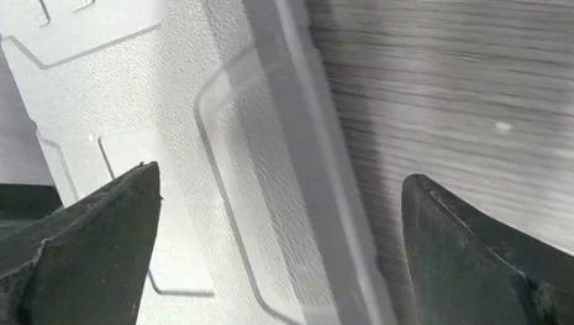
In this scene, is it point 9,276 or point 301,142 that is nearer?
point 9,276

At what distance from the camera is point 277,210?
0.169 meters

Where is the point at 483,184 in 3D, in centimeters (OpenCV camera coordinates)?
(6.5, 0.7, 17.7)

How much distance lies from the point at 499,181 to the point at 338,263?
5.9 centimetres

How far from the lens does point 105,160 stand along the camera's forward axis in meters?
0.199

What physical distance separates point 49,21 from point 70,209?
0.106 metres

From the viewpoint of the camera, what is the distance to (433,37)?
0.550ft

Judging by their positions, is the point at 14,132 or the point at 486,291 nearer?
the point at 486,291

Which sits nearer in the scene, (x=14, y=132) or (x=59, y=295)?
(x=59, y=295)

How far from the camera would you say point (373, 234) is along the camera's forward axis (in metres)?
0.205

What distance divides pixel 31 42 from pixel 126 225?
0.370ft

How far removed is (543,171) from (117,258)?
128 millimetres

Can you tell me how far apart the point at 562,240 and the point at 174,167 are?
0.128 metres

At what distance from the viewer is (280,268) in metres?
0.174

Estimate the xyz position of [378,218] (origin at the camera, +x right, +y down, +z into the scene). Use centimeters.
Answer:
(3.4, 2.0, 20.2)

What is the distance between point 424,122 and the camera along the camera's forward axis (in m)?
0.180

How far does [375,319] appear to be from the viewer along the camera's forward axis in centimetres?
19.4

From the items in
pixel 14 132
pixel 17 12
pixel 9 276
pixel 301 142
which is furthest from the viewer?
pixel 14 132

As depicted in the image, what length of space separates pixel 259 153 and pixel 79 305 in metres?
0.079

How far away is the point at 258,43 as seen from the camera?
159mm

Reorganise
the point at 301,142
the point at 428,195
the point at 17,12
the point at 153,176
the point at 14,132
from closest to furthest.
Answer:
the point at 428,195 < the point at 153,176 < the point at 301,142 < the point at 17,12 < the point at 14,132

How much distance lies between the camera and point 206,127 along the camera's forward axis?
0.168 m

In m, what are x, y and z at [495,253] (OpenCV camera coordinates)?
(0.034, 0.015, 0.089)
